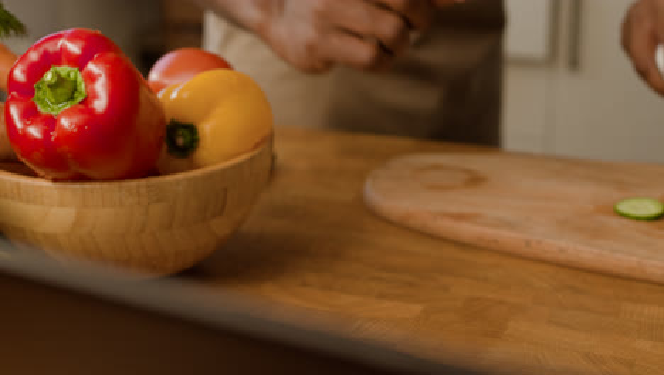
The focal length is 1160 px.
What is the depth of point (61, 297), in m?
0.447
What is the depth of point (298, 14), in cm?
103.5
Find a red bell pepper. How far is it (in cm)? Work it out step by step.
Location: (83, 110)
Edges: (17, 61), (155, 164)
Size in the image = sqrt((155 - 17)^2 + (164 - 61)^2) = 172 px
Physical size: about 9.9 cm
Depth = focal length * physical size / size in the image = 1160 * 9.9 / 172 = 66.8 cm
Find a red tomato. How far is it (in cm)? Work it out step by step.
Location: (182, 67)
Edges: (148, 77), (223, 58)
Size in the image = sqrt((223 - 148)^2 + (77 - 58)^2) = 77 px
Physical size: about 5.3 cm
Depth = focal length * physical size / size in the image = 1160 * 5.3 / 77 = 79.8 cm
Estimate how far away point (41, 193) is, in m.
0.668
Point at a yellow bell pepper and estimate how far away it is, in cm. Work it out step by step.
Location: (213, 120)
Edges: (159, 161), (263, 93)
Size in the image = sqrt((263 - 159)^2 + (161 - 93)^2) = 124 px
Physical size: about 7.8 cm
Depth = focal length * physical size / size in the image = 1160 * 7.8 / 124 = 73.0 cm
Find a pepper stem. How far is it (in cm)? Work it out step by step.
Location: (58, 90)
Edges: (37, 104), (81, 75)
Size in the image = sqrt((81 - 37)^2 + (104 - 75)^2) = 53 px
Physical size: about 3.0 cm
Depth = focal length * physical size / size in the image = 1160 * 3.0 / 53 = 65.7 cm
